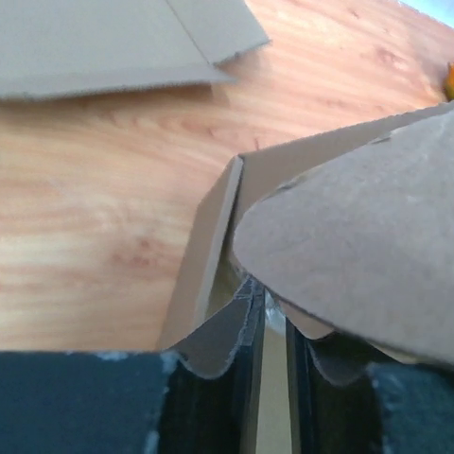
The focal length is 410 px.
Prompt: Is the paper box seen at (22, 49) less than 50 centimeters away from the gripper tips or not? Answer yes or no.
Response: yes

